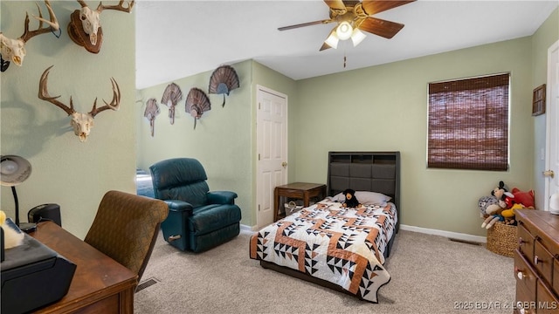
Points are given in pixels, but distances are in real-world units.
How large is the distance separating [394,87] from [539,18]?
5.02 ft

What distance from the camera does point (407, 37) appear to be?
9.30ft

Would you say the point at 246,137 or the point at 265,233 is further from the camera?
the point at 246,137

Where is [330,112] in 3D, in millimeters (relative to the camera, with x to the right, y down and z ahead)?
(890, -768, 4191)

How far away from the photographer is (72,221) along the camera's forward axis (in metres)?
1.78

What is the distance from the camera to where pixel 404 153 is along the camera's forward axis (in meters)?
3.56

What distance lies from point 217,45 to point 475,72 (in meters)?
3.34

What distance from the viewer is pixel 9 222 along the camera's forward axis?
917 millimetres

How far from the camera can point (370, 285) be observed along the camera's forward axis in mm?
1846

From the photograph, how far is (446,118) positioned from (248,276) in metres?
3.21

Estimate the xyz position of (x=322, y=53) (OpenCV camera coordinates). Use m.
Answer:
(0.60, -1.43, 3.32)

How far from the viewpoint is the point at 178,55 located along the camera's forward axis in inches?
133

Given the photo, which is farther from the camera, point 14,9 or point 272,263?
point 272,263

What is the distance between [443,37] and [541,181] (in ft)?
6.17

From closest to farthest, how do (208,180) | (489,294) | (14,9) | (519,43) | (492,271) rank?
(14,9)
(489,294)
(492,271)
(519,43)
(208,180)

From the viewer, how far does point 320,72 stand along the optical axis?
4.14 m

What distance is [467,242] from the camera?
3.05 meters

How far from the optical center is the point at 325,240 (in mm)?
2131

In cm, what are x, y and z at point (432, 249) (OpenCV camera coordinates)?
(182, 110, 285)

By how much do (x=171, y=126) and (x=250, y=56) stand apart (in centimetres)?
224

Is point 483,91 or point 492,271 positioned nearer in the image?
point 492,271

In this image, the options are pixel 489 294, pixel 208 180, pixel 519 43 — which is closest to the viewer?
pixel 489 294

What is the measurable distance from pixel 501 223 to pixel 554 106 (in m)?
1.28
